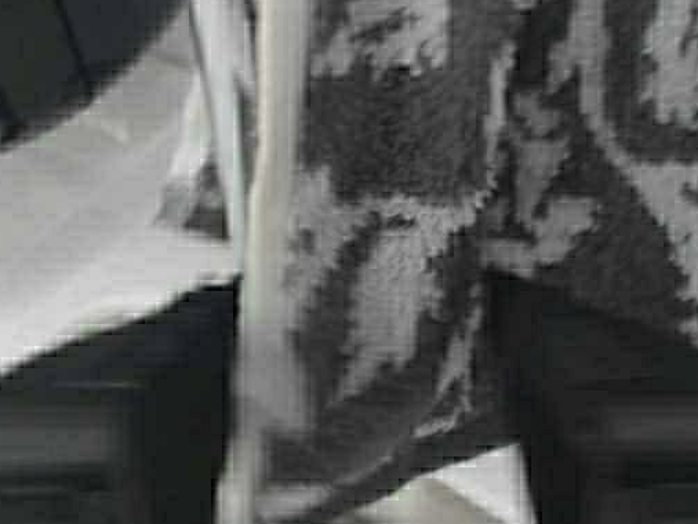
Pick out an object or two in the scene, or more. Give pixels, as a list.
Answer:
- pale upright faucet pipe [269, 203]
- cloth [475, 177]

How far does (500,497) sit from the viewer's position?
12.24 inches

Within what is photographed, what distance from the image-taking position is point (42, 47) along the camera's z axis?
1.011ft

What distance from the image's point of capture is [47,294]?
38.9cm

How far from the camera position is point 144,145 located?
16.95 inches

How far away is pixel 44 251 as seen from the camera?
404 mm

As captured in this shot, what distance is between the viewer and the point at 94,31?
328 mm

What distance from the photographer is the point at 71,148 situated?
441 millimetres

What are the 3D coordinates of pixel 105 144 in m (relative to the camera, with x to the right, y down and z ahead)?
(-0.118, -0.058, 0.440)

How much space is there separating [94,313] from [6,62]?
121 millimetres

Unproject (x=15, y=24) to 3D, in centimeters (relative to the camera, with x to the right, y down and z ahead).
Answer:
(-10.9, -7.8, 29.5)

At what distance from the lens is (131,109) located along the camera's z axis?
41.7cm

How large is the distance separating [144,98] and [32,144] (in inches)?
2.98
